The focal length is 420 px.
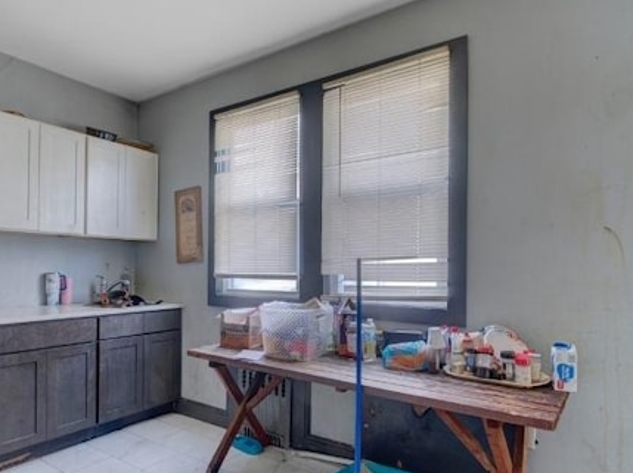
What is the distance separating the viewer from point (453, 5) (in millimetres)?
2515

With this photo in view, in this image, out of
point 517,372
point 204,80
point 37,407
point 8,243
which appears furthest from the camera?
point 204,80

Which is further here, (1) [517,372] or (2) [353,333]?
(2) [353,333]

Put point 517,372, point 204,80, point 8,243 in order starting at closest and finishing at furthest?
point 517,372 < point 8,243 < point 204,80

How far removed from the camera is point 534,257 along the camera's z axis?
7.27 feet

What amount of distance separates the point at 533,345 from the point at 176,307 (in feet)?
8.21

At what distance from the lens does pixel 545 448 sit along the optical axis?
2110 millimetres

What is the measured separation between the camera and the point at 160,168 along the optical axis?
12.1 feet

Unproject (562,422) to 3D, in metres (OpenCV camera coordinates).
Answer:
(1.13, 0.88, 2.09)

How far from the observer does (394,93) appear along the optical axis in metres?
2.62

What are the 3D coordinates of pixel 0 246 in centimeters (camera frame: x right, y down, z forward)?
(-228, 7, 276)

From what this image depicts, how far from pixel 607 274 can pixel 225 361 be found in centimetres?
188

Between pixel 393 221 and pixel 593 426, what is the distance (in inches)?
53.0

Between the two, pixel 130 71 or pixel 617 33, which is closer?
pixel 617 33

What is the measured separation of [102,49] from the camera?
9.53 ft

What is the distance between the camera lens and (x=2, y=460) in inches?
87.2

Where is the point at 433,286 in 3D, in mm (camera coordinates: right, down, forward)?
(625, 289, 2444)

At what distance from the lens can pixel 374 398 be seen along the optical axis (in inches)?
97.6

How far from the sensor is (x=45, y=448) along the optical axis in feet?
7.97

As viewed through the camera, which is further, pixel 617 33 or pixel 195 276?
pixel 195 276

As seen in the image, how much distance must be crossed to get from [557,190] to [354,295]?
1.16 meters

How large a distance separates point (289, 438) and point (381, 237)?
1.46 meters

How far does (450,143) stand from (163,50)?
6.77 ft
